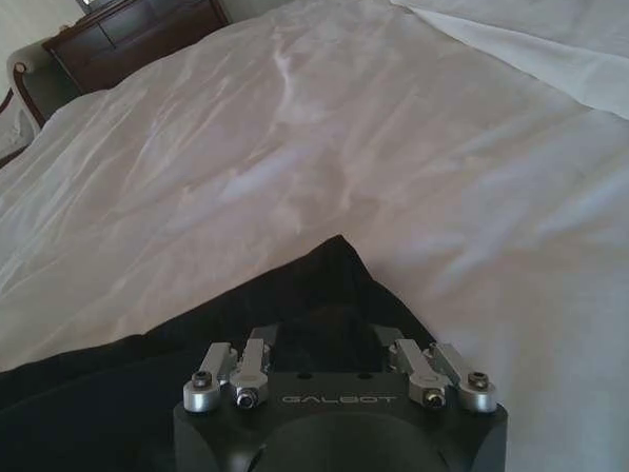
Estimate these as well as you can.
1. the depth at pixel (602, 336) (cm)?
19.4 cm.
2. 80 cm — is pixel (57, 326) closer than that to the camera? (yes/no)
yes
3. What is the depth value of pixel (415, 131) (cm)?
Estimated at 38.4 cm.
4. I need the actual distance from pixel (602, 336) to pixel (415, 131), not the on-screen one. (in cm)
Roughly 24.2 cm in a straight line.
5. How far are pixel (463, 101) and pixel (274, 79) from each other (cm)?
roughly 41.7 cm
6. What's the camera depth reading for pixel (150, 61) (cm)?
It's roughly 278.5 cm from the lens.
